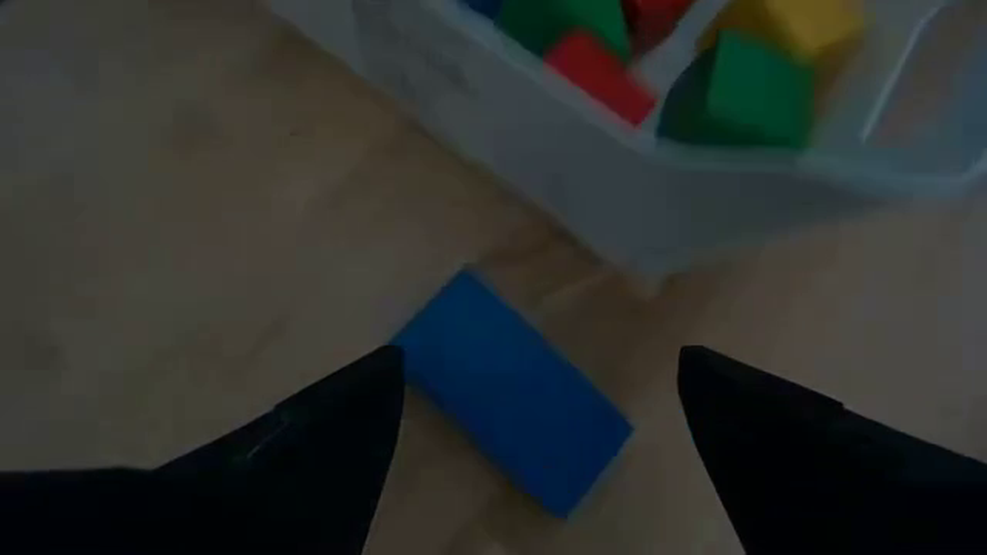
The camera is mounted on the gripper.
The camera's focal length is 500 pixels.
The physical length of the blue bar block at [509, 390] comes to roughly 6.2 cm.
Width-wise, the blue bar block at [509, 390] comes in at 3.1 cm.
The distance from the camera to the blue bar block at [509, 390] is 12.8 cm.
